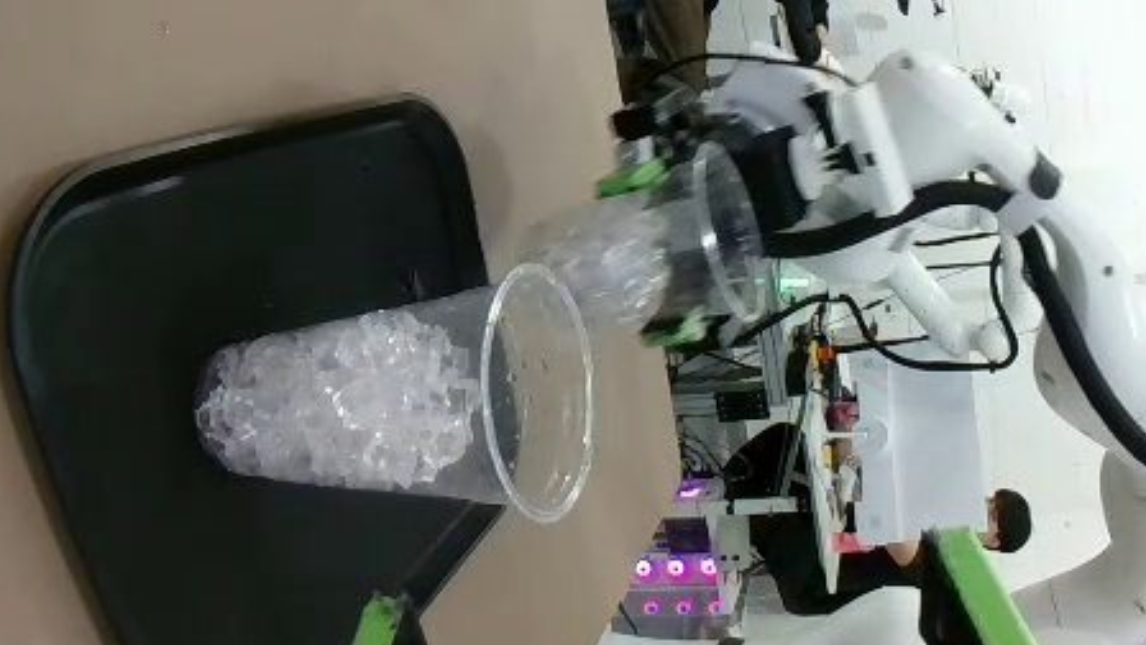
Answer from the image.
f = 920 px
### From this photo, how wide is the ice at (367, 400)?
Roughly 61 mm.

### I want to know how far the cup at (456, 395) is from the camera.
About 294 mm from the camera.

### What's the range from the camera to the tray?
Approximately 342 mm.

